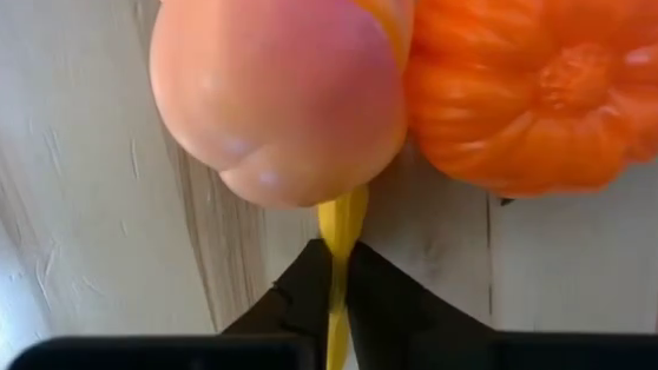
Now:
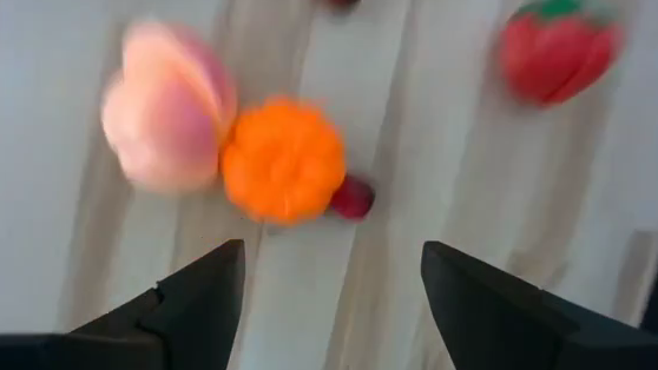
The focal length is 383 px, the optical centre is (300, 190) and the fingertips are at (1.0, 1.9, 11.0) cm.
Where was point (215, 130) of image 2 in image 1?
[391, 39]
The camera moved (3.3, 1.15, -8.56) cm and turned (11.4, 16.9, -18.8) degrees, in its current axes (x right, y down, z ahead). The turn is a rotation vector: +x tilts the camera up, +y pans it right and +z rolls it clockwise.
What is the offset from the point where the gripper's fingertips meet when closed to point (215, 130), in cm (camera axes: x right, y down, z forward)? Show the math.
In image 1: (391, 39)
Lens distortion: small
Corrected for the turn = (391, 39) rotated by (-11.4, -16.9, 18.8) degrees = (304, 141)
Shift in x = 304 - 215 = 89 px
Pixels from centre = 304 - 300 = 4 px
Depth = (focal length * move right - pixels from centre * move ahead) / shift = (383 * 3.3 - 4 * (-8.56)) / 89 = (1263.9 - (-34.24)) / 89 = 1298.14 / 89 = 14.6 cm
Right of the camera = (x - centre x) * depth / focal length = (215 - 300) * 14.6 / 383 = -3.2 cm
Down from the camera = (y - centre y) * depth / focal length = (130 - 190) * 14.6 / 383 = -2.3 cm
Offset = (right, down, depth) - fingertips = (-3.2, -2.3, 14.6) - (1.0, 1.9, 11.0) = (-4.2, -4.2, 3.6) cm
Between the fingers? no
